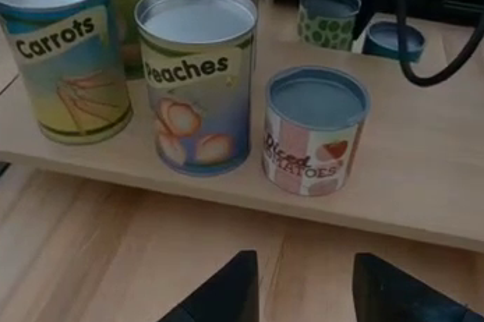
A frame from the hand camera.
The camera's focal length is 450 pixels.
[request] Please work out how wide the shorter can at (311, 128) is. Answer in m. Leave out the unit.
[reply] 0.058
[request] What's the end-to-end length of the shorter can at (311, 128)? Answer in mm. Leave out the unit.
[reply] 82
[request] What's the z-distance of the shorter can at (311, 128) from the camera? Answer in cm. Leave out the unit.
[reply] 25.4
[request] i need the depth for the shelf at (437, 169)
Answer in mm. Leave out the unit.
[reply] 328
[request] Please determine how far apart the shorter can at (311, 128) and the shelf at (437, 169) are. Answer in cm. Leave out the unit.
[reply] 12.3
